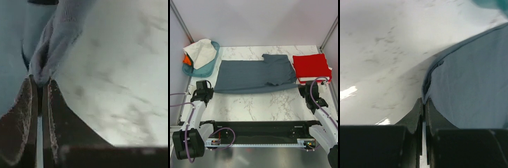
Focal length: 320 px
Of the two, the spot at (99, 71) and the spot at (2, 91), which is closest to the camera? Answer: The spot at (99, 71).
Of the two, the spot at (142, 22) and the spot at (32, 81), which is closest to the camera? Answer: The spot at (32, 81).
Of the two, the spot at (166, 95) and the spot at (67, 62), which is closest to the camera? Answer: The spot at (166, 95).
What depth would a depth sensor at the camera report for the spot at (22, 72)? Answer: Close to 12.7 inches.
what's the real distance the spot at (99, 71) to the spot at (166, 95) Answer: Approximately 2.3 inches.
